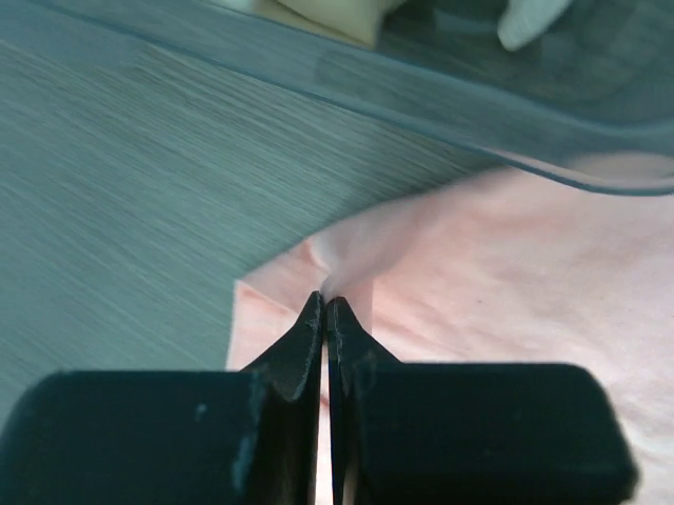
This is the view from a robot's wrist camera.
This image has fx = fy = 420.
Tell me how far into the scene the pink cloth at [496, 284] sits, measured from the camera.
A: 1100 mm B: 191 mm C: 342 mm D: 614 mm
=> B
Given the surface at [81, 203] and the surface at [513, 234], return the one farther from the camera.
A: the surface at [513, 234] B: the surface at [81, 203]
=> B
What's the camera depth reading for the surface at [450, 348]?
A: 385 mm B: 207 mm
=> B
